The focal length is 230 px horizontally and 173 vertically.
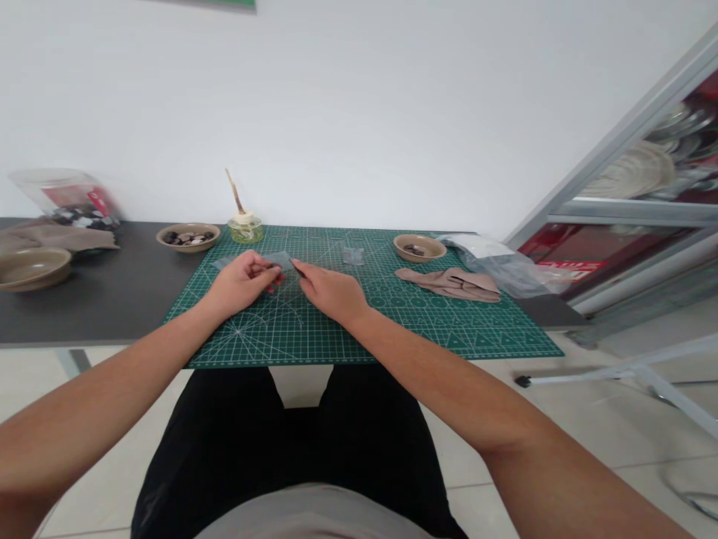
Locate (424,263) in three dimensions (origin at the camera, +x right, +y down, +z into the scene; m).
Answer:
(0.143, -0.019, 0.546)

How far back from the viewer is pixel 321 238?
0.567 metres

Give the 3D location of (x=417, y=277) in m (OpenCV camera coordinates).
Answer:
(0.112, 0.020, 0.477)

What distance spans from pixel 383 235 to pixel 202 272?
1.441 ft

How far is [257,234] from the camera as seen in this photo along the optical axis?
0.519 meters

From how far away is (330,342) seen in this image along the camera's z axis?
0.333 metres

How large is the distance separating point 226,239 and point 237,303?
28.3cm

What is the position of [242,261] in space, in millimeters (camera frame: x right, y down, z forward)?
(-165, -15, 311)

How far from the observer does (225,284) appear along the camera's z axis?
0.964 feet

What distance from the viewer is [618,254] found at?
1317mm

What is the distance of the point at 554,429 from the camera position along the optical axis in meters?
0.250

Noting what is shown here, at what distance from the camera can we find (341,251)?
1.740ft

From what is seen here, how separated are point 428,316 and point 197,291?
15.30 inches

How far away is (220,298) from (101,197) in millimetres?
473

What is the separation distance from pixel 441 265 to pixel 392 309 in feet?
0.711

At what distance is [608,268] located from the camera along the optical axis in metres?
1.312

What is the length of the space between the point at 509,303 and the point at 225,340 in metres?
0.492

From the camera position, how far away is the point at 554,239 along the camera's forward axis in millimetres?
1643
